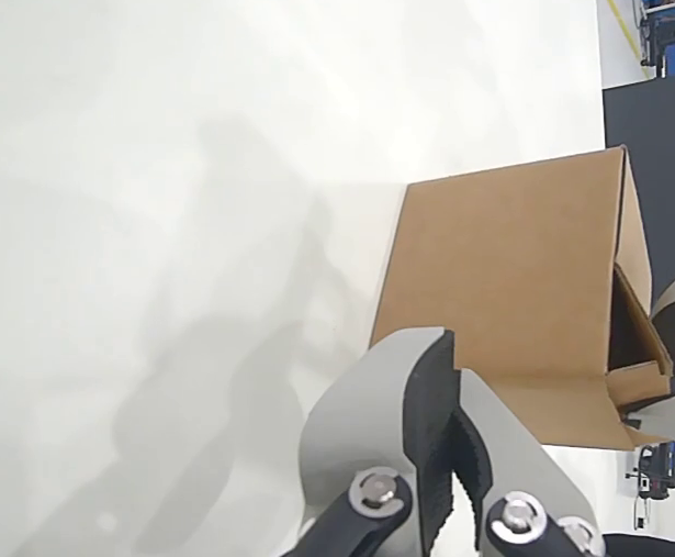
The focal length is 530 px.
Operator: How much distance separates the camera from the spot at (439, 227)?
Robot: About 19.4cm.
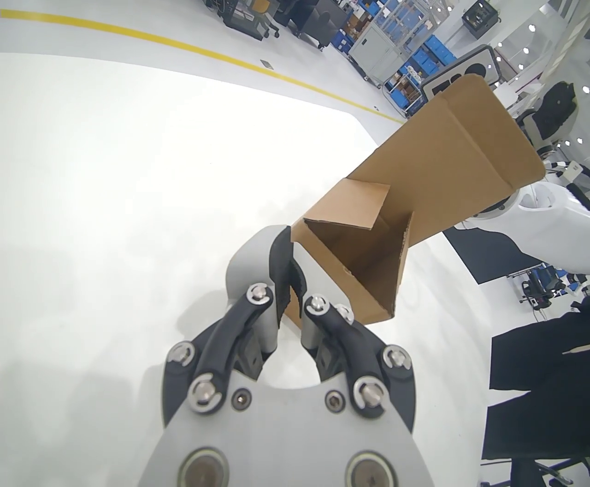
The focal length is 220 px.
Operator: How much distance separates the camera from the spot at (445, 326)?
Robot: About 33.1cm.
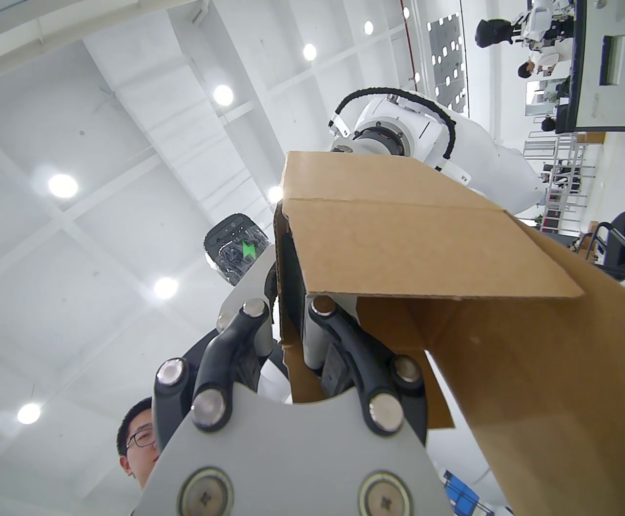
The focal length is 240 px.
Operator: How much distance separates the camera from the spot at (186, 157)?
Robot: About 305.6cm.
